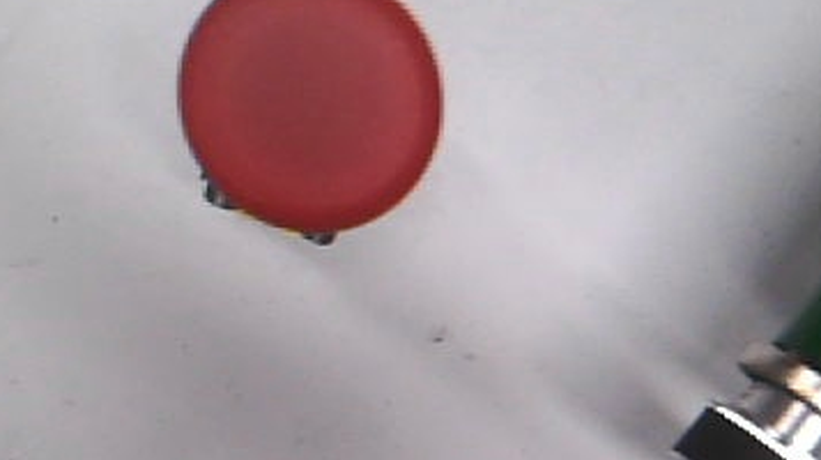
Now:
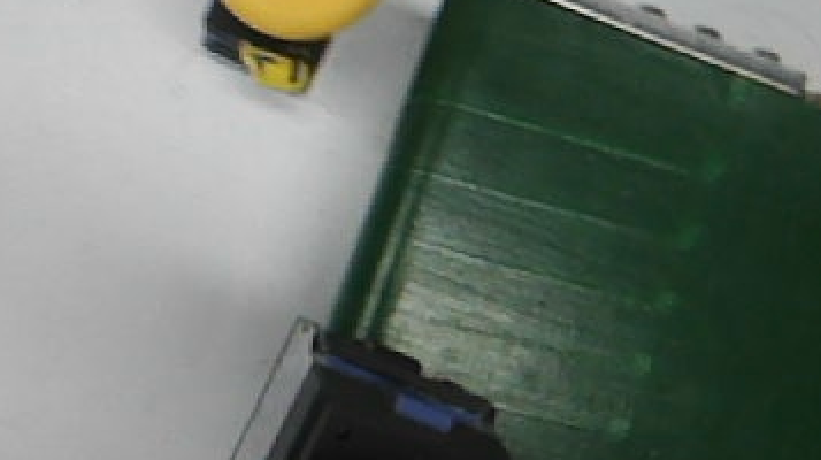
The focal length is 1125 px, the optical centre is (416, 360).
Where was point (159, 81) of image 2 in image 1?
out of view
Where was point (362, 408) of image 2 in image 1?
moved
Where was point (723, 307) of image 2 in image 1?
out of view
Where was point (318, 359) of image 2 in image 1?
moved
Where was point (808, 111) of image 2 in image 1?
out of view
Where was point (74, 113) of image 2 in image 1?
out of view
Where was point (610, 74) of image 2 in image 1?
out of view
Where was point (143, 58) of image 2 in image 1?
out of view
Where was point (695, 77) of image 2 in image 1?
out of view
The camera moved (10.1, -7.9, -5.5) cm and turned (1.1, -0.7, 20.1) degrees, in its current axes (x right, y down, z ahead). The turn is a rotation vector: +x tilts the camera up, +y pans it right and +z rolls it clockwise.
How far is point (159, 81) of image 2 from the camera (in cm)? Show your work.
Match in image 1: out of view, so can't triangulate
Depth by eye ≈ 29.3 cm
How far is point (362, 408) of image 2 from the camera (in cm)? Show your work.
Match in image 1: it moved, so can't triangulate
Depth by eye ≈ 14.2 cm
